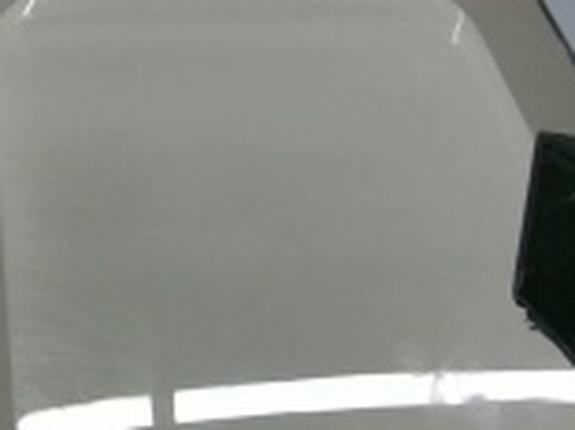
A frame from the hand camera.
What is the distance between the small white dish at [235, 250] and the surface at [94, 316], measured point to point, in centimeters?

Estimated: 3.5 centimeters.

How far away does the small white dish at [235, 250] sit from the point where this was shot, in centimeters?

It's 18.0 centimeters away.

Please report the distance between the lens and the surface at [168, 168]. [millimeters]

The camera is 186 millimeters from the surface at [168, 168].

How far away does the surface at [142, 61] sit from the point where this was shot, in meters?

Estimated at 0.199 meters.

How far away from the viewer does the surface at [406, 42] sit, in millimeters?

I'd say 228 millimeters.

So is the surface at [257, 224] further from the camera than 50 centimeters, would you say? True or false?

false

